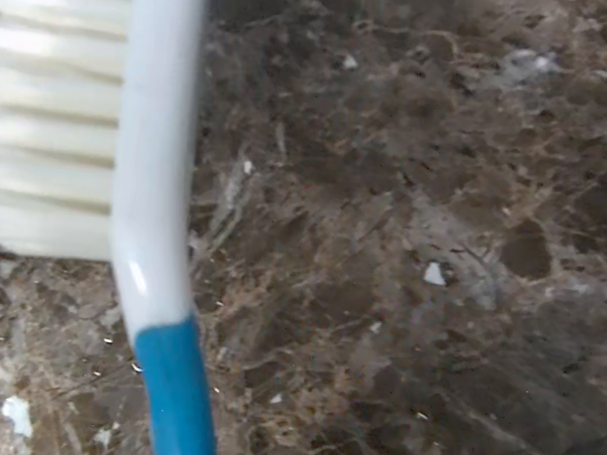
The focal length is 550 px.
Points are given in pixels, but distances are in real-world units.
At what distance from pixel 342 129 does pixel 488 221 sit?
5.3cm

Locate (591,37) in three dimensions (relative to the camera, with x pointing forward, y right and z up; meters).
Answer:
(0.207, 0.086, 0.052)

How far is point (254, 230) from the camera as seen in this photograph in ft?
0.579

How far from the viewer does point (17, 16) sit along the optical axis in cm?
8.3

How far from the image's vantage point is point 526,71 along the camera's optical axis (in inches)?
7.93

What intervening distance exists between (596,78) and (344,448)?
0.134m

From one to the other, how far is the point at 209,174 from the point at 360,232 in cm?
5.1

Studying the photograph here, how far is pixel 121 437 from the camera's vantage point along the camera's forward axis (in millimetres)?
157

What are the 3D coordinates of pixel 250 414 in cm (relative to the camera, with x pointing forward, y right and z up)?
(16.7, -1.7, -5.4)

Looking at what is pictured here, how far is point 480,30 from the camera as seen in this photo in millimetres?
201

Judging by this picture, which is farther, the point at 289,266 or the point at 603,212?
the point at 603,212

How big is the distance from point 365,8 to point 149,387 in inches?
5.91

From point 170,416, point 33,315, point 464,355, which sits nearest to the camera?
point 170,416

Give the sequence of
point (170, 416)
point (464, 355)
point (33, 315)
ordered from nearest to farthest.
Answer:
point (170, 416) < point (33, 315) < point (464, 355)

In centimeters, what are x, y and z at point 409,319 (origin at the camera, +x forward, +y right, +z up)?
(18.1, 3.1, -2.8)

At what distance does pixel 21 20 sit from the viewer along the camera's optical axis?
8.3 centimetres

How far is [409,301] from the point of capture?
0.182 metres

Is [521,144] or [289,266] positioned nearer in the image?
[289,266]

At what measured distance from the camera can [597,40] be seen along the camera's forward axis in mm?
207

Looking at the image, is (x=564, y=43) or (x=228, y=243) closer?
(x=228, y=243)

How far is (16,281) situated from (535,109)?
17.1 cm

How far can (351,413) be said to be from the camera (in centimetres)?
17.3

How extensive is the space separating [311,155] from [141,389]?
0.285 feet
